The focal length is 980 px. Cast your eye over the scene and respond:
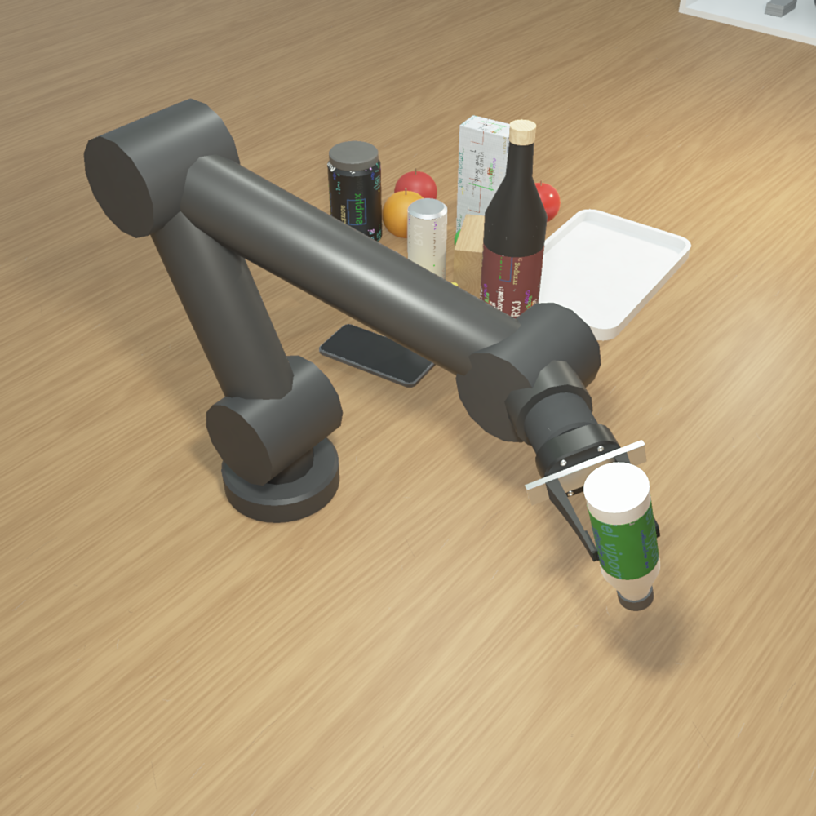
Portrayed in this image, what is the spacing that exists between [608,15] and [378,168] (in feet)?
3.72

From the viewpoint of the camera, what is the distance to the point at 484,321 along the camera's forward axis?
917 millimetres

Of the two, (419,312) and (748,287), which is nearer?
(419,312)

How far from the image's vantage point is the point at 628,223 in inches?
59.20

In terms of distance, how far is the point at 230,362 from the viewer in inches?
38.31

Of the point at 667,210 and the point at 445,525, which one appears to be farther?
the point at 667,210

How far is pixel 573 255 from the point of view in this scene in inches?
57.49

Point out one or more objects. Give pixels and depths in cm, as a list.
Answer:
- bottle [624, 532]: 73.4 cm

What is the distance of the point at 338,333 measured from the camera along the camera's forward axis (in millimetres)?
1304

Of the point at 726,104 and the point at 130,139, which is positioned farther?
the point at 726,104

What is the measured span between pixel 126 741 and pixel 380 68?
1542mm

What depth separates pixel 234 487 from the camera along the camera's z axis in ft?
3.44

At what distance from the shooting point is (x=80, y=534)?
1.04 meters

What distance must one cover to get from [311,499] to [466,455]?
19.8 centimetres

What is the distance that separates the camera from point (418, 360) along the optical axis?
1.26 m

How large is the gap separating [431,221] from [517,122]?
216mm

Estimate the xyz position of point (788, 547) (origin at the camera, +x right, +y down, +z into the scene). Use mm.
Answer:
(399, 146, 1026)

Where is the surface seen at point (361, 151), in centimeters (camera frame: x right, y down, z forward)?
(-6.8, -37.1, 141.3)
